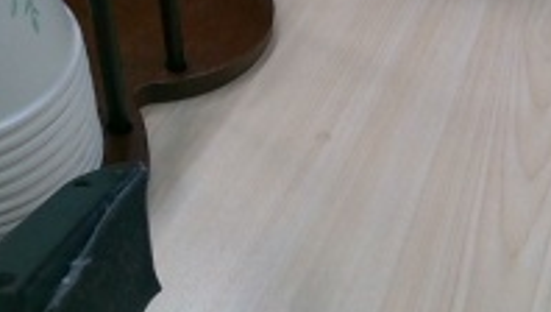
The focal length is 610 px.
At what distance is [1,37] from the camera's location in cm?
14.4

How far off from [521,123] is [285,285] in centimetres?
12.8

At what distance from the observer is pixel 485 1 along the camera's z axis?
1.010 ft

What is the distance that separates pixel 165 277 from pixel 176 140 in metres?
0.058

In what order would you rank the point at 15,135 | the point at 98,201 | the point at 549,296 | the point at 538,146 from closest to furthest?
the point at 98,201
the point at 15,135
the point at 549,296
the point at 538,146

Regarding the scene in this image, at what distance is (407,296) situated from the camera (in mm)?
193

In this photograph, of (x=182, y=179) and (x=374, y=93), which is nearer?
(x=182, y=179)

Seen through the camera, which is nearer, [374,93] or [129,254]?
[129,254]

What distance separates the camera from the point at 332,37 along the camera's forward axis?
27.9cm

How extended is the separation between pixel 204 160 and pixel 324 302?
0.230 ft

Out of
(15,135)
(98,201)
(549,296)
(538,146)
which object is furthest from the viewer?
(538,146)

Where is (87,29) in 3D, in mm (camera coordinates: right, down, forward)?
(-76, -52, 253)

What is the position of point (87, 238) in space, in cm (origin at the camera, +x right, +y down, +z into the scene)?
(-2.4, 1.1, 8.0)

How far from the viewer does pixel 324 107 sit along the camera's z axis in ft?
0.812

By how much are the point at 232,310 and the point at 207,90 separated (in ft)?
0.315

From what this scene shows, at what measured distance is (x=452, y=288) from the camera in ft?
0.641

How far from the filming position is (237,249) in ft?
0.658

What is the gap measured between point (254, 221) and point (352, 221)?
3.4cm

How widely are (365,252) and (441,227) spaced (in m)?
0.030

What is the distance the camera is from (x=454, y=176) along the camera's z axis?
22.7cm

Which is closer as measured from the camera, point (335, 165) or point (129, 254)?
point (129, 254)

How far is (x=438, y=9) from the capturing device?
11.80 inches

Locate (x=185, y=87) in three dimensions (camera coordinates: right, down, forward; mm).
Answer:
(-35, -27, 240)
